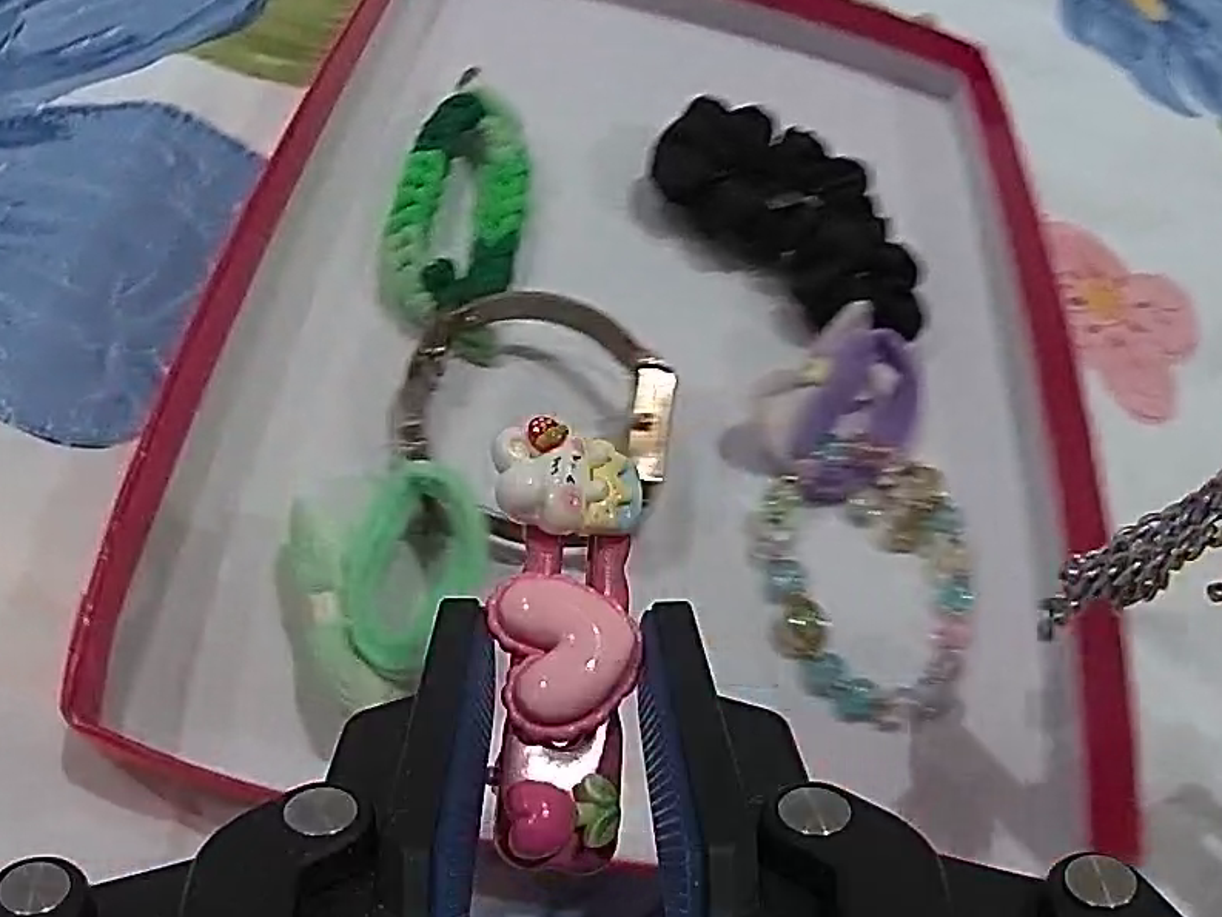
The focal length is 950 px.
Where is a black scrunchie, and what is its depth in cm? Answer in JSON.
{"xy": [755, 187], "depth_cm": 25.6}
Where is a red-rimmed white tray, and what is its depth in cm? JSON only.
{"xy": [592, 28], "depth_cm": 30.5}
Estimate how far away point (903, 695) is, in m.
0.196
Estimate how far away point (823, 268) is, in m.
0.244
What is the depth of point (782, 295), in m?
0.257
